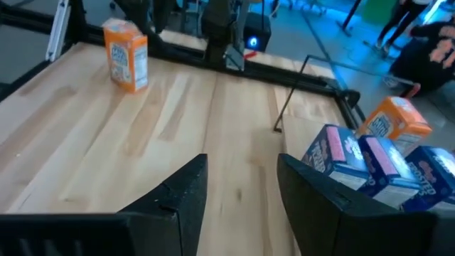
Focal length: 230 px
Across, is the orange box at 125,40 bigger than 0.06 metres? Yes.
